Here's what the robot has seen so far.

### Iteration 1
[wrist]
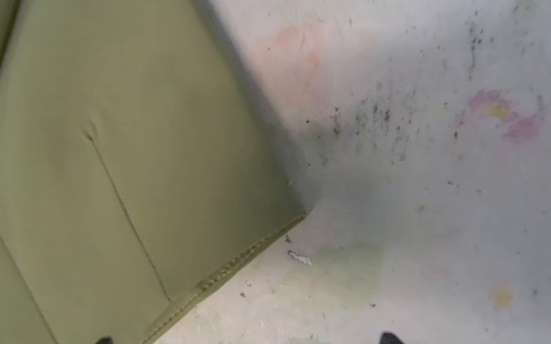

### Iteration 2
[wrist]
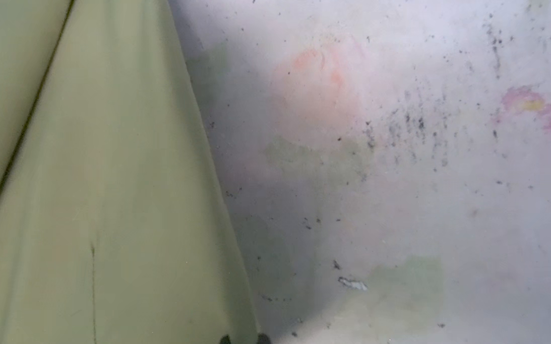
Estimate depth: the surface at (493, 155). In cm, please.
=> About 15.7 cm from the camera.
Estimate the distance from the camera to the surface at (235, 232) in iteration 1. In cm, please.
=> 17.3 cm or so.
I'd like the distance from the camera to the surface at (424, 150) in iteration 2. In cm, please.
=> It's roughly 16.1 cm from the lens.
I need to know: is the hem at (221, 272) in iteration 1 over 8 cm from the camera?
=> Yes.
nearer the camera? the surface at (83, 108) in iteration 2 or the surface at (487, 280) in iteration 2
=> The surface at (487, 280) in iteration 2 is closer.
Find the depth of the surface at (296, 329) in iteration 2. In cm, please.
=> I'd estimate 15.9 cm.
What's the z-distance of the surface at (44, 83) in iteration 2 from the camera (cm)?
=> Approximately 18.9 cm.
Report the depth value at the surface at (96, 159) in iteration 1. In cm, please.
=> Its depth is about 17.7 cm.
